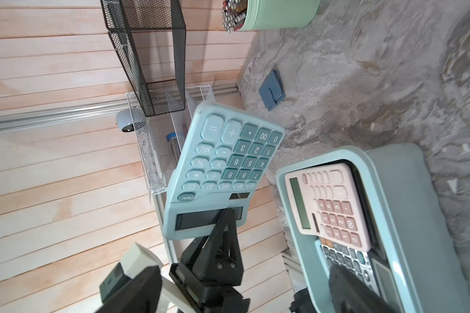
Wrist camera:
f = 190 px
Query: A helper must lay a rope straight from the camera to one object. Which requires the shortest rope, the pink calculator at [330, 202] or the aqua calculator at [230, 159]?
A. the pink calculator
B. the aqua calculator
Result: B.
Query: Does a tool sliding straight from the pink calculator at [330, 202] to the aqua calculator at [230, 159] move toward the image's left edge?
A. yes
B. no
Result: A.
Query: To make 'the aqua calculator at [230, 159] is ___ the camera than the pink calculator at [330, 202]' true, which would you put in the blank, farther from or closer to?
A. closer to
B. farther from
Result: A.
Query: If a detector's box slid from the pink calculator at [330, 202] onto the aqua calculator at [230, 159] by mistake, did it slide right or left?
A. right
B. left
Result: B.
